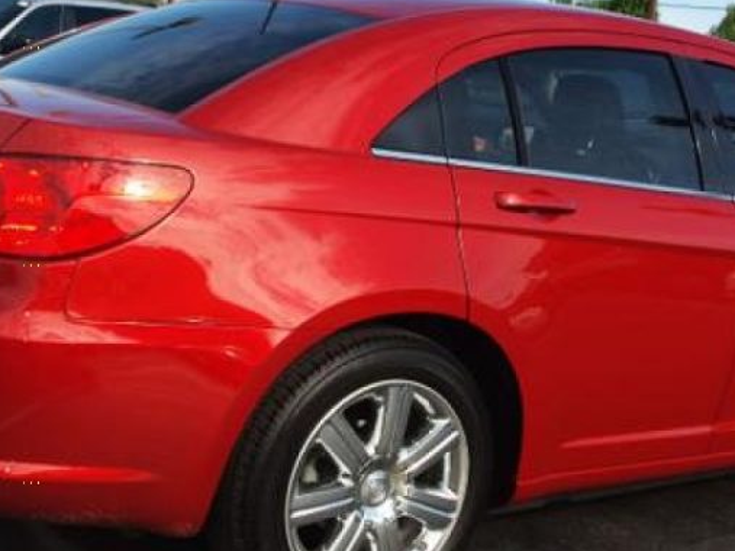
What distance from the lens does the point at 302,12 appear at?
3.85m

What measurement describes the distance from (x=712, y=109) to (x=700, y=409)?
93 centimetres

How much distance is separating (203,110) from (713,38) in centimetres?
192

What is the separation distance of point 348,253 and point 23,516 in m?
0.93

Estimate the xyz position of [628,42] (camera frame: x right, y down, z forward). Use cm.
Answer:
(78, -70, 406)

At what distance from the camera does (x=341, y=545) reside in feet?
11.0

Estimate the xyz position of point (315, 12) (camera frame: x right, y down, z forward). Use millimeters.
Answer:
(-145, -735, 3830)

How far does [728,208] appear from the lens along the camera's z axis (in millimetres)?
4065

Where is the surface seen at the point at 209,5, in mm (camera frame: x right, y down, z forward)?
(-477, -817, 4160)

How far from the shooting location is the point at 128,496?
9.92ft

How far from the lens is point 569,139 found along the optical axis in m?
3.79

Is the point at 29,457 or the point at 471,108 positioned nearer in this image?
the point at 29,457

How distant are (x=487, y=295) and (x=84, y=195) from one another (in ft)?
3.42

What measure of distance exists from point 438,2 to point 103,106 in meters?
1.08

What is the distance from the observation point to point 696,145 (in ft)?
13.5

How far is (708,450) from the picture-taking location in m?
4.14

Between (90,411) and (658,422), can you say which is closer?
(90,411)

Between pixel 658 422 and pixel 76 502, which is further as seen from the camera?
pixel 658 422

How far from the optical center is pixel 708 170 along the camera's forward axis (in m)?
4.10

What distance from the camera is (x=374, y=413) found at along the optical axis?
3.36 m

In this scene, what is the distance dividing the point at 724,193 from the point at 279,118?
1.54m
